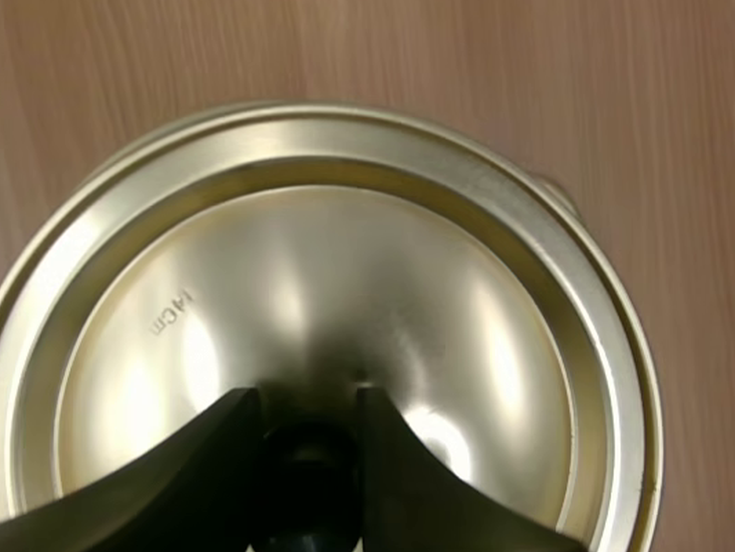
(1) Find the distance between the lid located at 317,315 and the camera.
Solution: 5.4 inches
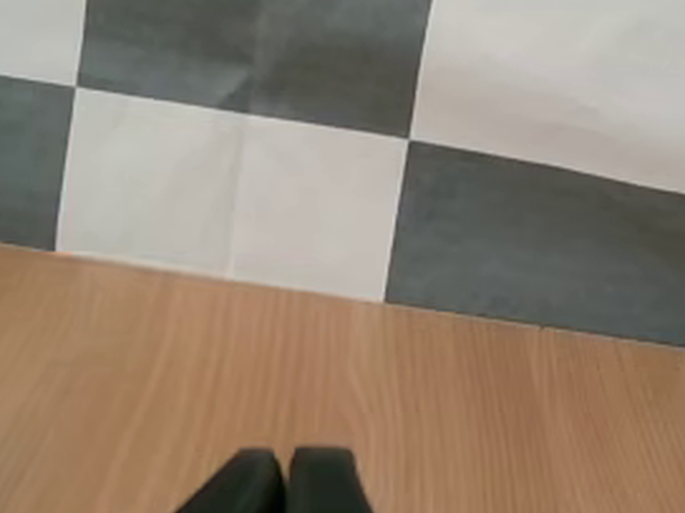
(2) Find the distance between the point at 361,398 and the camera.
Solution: 15.9 inches
